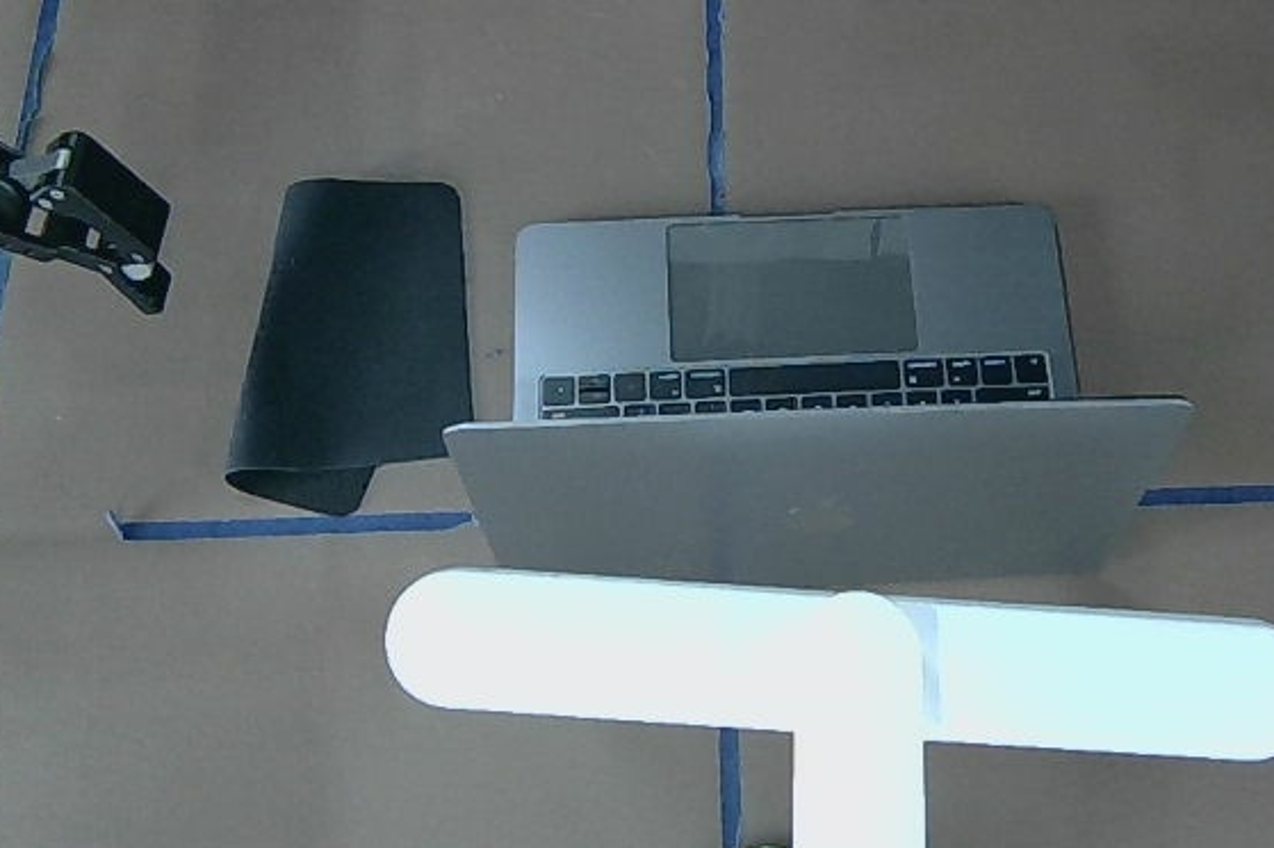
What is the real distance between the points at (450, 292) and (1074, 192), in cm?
36.4
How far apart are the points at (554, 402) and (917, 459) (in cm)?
25.8
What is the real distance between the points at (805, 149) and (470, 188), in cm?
19.5
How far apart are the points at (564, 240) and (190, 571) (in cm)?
26.3
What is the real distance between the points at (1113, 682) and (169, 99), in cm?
69.9
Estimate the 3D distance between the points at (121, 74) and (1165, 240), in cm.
61.9
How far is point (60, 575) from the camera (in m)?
0.807
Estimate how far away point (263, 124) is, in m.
0.921
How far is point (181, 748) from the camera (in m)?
0.777
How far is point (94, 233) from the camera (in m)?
0.635
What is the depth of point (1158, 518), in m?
0.837
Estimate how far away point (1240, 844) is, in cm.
77.7
